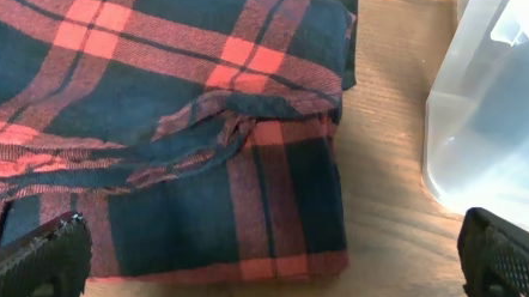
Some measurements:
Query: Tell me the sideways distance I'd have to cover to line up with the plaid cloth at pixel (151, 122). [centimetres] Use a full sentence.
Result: Relative to the jaws, the side-to-side position of the plaid cloth at pixel (151, 122) is 5.1 cm to the left.
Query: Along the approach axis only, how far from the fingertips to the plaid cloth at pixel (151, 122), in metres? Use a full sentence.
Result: The axial distance from the jaws to the plaid cloth at pixel (151, 122) is 0.079 m.
